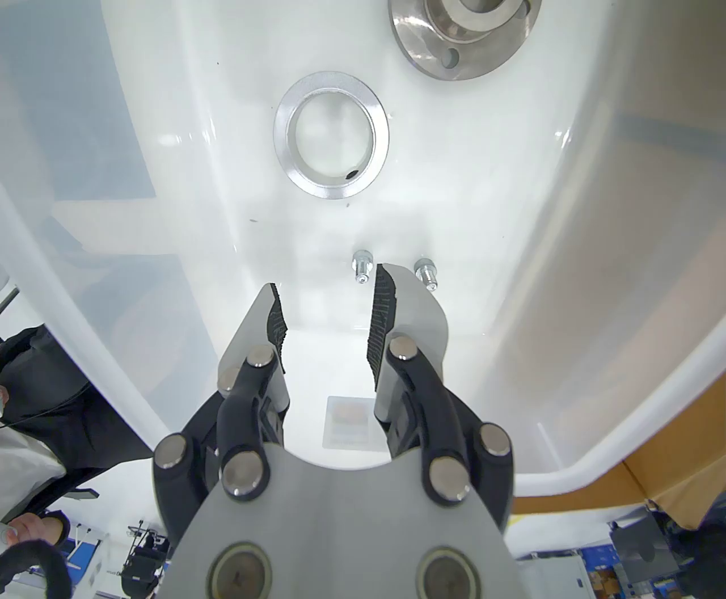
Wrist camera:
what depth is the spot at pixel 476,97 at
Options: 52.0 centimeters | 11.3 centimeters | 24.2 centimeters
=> 11.3 centimeters
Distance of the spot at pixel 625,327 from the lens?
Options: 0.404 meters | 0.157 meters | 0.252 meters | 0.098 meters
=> 0.098 meters
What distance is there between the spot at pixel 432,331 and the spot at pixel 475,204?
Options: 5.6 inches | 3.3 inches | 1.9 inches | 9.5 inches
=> 3.3 inches
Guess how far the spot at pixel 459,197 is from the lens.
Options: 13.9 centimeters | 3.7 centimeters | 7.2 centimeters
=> 13.9 centimeters
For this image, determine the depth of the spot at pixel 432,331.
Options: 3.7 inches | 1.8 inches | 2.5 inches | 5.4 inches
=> 3.7 inches
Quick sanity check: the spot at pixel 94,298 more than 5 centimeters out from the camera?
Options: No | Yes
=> Yes
